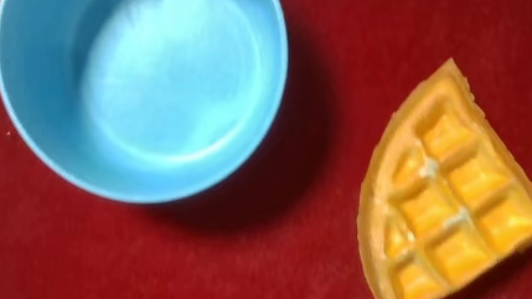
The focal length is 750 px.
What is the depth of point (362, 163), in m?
0.348
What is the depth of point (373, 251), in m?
0.319
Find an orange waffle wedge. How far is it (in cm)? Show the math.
Position in the image: (449, 205)
Edge pixels: (358, 242), (504, 145)
Size in the image = √((504 − 358)² + (242 − 145)²) = 175 px
True size ≈ 7.1 cm
Depth = focal length × true size ÷ size in the image = 750 × 7.1 ÷ 175 = 30.4 cm
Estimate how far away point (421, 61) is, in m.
0.338
